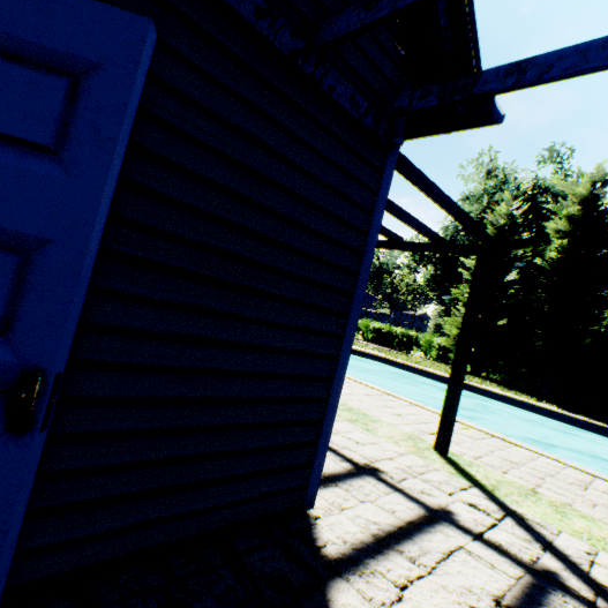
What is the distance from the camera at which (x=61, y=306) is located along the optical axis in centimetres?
100

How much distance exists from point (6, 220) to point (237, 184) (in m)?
1.22

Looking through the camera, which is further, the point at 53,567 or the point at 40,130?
the point at 53,567

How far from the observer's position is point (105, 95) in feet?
3.28

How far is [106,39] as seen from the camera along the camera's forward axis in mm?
995

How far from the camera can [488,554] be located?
9.98 feet

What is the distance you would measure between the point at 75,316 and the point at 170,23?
1.45m

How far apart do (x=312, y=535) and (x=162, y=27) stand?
3118mm

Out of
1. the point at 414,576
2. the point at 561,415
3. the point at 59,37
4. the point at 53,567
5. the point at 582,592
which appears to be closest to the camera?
the point at 59,37

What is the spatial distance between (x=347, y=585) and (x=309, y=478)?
2.44 ft

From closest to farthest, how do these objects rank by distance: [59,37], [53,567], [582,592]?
1. [59,37]
2. [53,567]
3. [582,592]

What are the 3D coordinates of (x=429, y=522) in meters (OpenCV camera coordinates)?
(1.06, 1.84, 3.30)

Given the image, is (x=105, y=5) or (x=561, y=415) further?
(x=561, y=415)

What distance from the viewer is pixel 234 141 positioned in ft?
6.41

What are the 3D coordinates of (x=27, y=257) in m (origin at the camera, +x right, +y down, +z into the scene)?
(-0.78, -0.13, 0.99)

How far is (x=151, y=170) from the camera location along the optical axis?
65.9 inches

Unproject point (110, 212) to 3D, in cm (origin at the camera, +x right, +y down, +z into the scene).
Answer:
(-86, -41, 158)

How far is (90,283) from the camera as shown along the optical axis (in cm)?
156

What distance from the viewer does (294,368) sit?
8.50 feet

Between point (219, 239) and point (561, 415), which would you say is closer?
point (219, 239)

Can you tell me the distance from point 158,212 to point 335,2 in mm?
1836

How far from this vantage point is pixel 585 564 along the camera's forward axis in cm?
331

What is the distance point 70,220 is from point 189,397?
1277 millimetres
